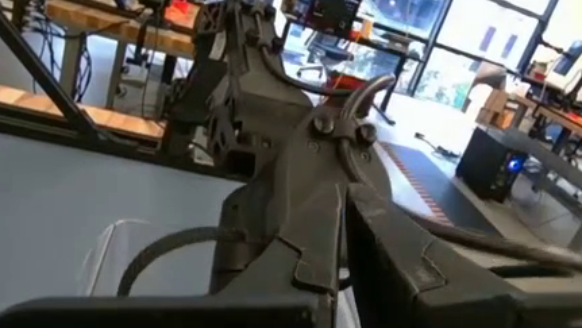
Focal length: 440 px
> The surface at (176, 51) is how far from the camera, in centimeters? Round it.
167 cm
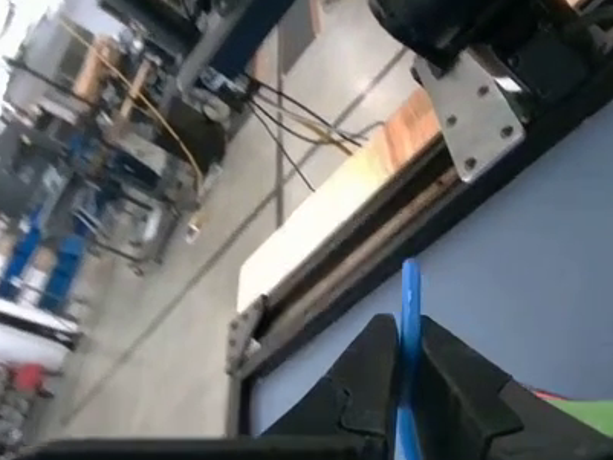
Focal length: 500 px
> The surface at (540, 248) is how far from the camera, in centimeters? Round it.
27 cm
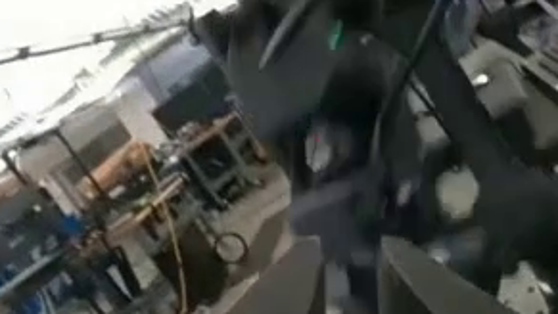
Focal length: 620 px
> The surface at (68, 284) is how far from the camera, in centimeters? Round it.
478 cm
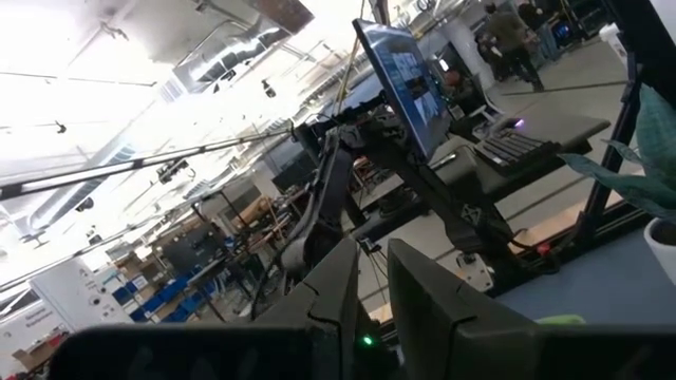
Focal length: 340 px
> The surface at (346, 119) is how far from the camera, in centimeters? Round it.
123 cm
